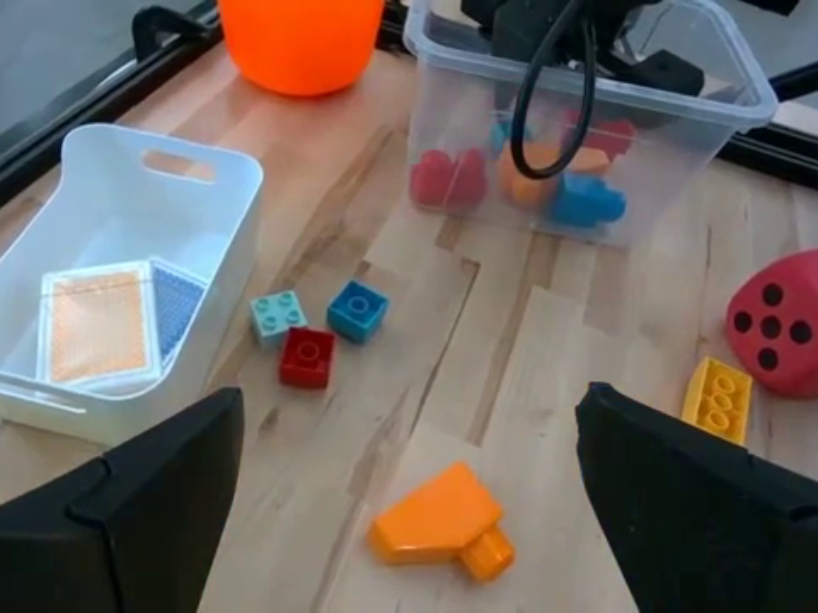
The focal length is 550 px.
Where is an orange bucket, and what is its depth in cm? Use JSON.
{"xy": [302, 41], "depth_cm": 50.1}
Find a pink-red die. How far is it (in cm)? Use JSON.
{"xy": [813, 312], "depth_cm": 36.4}
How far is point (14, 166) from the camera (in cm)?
43.8
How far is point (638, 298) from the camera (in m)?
0.445
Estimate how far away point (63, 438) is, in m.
0.324
